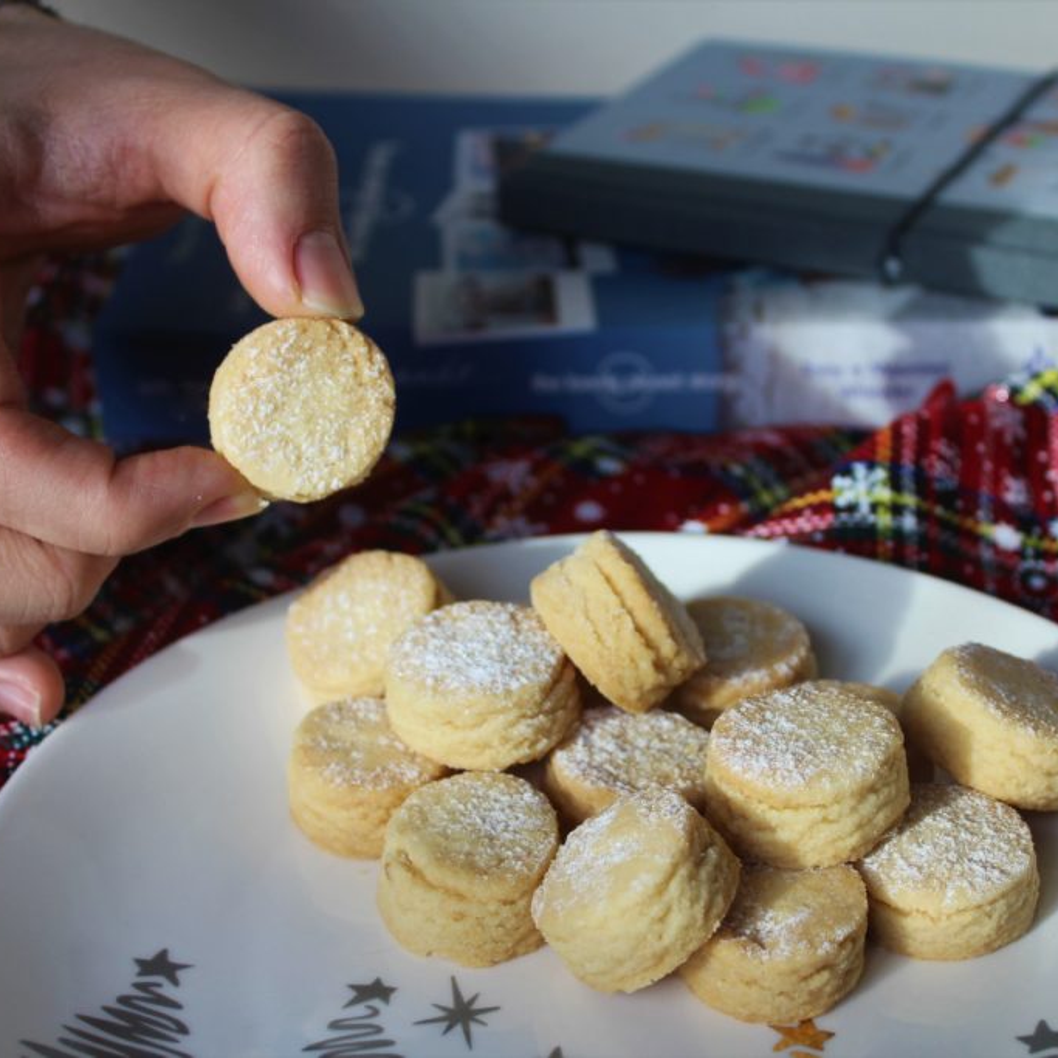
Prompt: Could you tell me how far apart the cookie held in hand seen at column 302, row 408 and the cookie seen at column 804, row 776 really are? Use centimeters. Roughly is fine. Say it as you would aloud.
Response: twelve centimetres

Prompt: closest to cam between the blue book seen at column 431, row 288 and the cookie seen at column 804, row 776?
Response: the cookie

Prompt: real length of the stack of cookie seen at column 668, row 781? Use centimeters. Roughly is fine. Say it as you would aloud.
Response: thirteen centimetres

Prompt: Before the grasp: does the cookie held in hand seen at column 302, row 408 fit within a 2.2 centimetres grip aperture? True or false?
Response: false

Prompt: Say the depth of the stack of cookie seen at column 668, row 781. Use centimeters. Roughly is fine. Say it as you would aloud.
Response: forty-two centimetres

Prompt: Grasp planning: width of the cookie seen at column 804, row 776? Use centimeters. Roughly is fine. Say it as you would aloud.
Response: four centimetres

